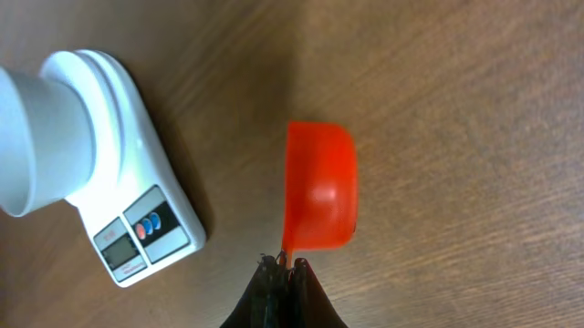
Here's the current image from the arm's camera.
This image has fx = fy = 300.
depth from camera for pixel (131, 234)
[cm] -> Estimated at 27.3 centimeters.
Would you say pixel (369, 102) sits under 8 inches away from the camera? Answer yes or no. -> yes
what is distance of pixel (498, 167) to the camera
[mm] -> Approximately 135 millimeters.
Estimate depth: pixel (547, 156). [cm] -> Estimated at 12.5 centimeters.
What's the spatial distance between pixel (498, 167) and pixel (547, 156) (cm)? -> ~1.8 centimeters
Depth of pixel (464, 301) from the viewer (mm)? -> Pixel (464, 301) sits about 150 millimeters away.
